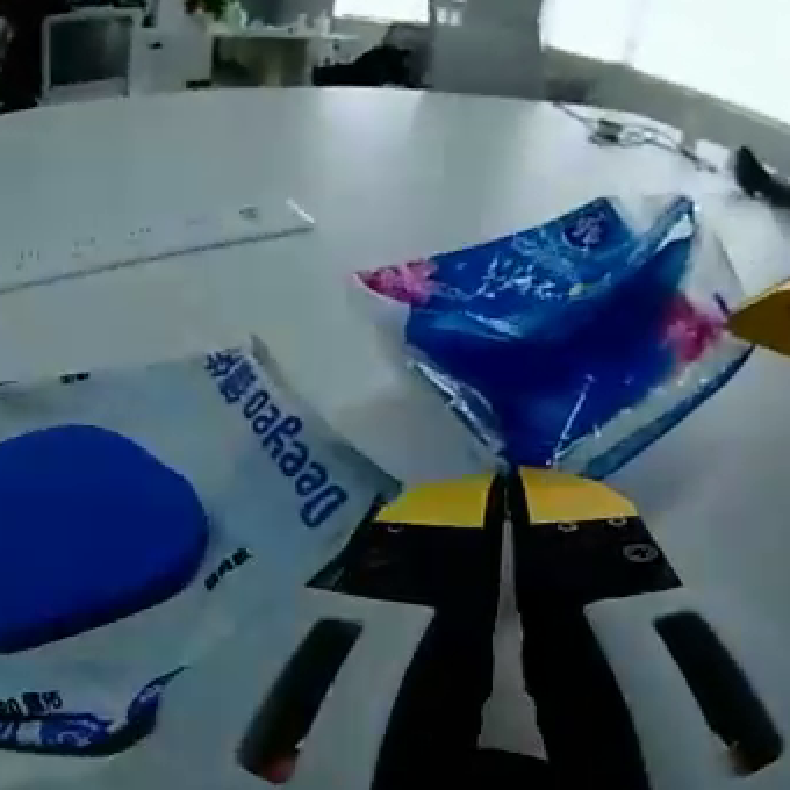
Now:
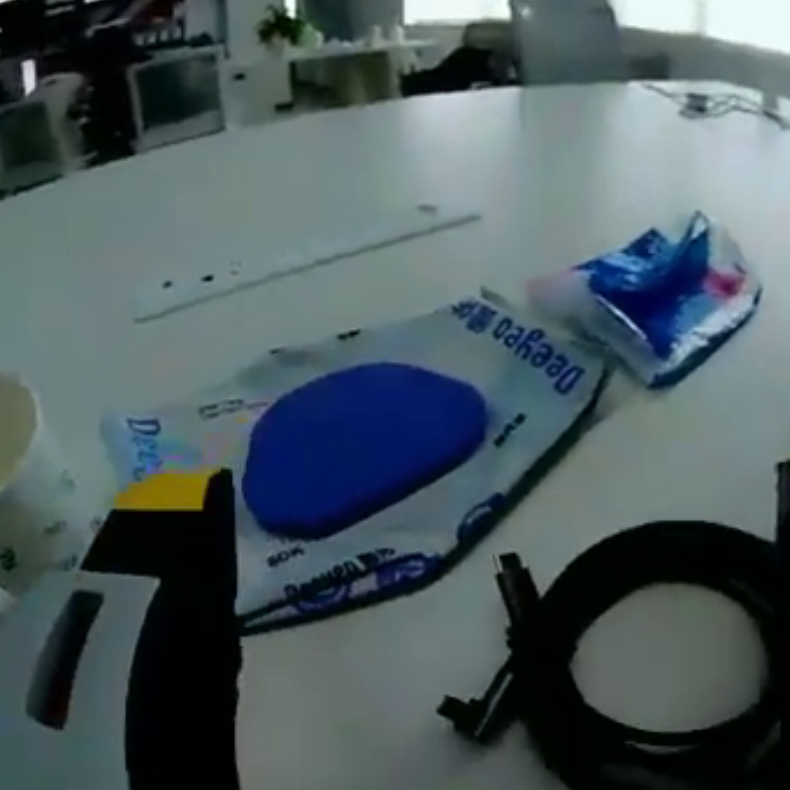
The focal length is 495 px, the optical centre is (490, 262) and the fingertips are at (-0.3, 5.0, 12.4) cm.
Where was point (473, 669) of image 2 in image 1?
out of view
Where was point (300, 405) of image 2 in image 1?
[1, 465]
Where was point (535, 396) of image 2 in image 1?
[271, 522]
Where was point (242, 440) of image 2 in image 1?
out of view
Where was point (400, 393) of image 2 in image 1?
[108, 476]
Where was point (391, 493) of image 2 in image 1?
[80, 618]
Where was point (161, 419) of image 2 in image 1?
out of view
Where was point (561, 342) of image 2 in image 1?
[322, 444]
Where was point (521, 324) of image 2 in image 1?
[278, 403]
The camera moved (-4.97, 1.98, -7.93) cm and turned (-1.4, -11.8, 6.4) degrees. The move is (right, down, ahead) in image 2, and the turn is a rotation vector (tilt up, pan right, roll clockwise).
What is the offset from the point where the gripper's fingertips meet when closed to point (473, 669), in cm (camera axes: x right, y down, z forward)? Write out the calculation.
Match in image 1: out of view, so can't triangulate
Estimated depth ≈ 11.5 cm
Right of the camera ≈ -0.5 cm
Down from the camera ≈ 12.7 cm
From the fingertips = (right, down, depth) − fingertips = (-0.5, 12.7, 11.5) − (-0.3, 5.0, 12.4) = (-0.2, 7.7, -0.9) cm
Between the fingers? no
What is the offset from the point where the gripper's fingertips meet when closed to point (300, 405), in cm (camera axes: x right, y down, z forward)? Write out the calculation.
Match in image 1: (1, 465)
Lens distortion: too large to triangulate
Estimated depth ≈ 20.2 cm
Right of the camera ≈ -8.5 cm
Down from the camera ≈ 6.3 cm
From the fingertips = (right, down, depth) − fingertips = (-8.5, 6.3, 20.2) − (-0.3, 5.0, 12.4) = (-8.2, 1.3, 7.8) cm
Between the fingers? no
